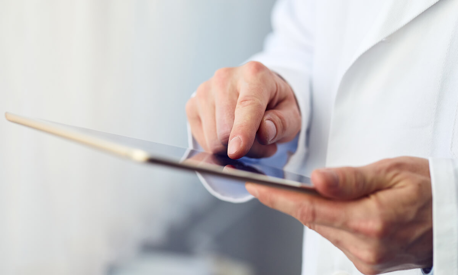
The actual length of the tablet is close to 25.0 cm.
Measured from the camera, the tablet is 29.5 cm away.
